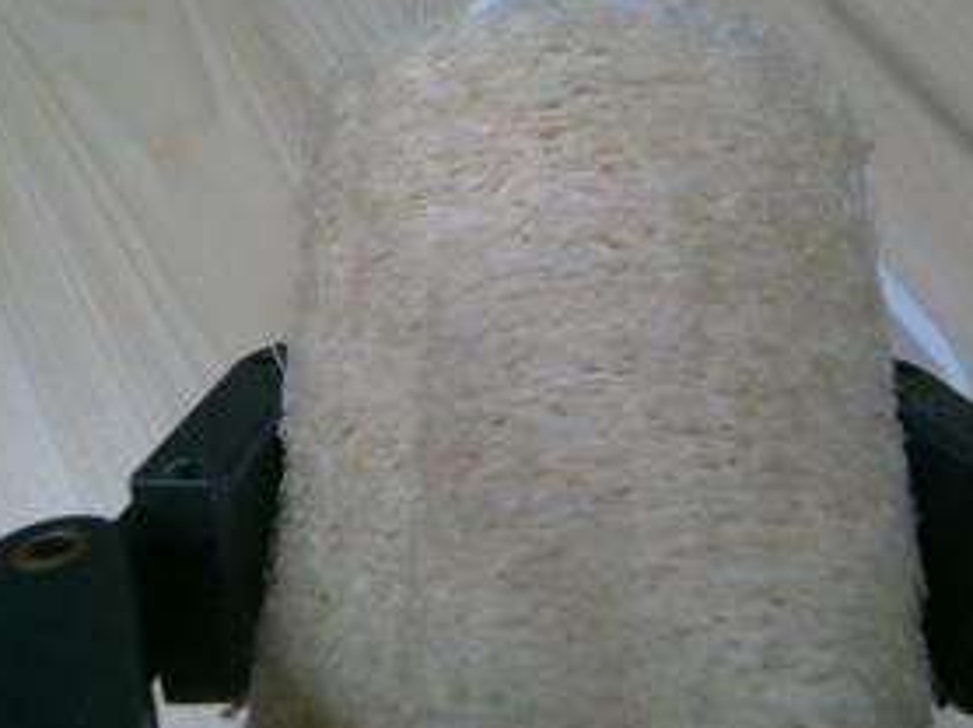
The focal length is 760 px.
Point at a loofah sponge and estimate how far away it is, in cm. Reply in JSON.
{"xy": [579, 421], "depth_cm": 6.2}
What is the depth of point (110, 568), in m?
0.062
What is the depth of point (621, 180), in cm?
6.6
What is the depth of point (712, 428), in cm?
6.2
